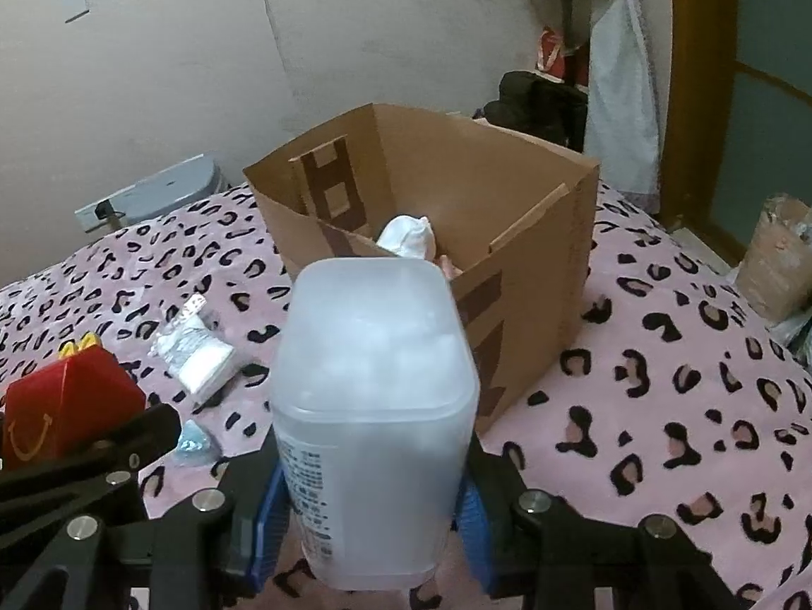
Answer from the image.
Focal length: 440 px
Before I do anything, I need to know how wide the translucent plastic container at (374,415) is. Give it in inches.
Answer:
1.5 in
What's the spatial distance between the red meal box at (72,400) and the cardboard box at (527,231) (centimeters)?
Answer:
20.8 cm
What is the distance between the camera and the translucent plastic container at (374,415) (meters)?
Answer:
0.075 m
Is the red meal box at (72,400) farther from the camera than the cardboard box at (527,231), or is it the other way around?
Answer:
The cardboard box
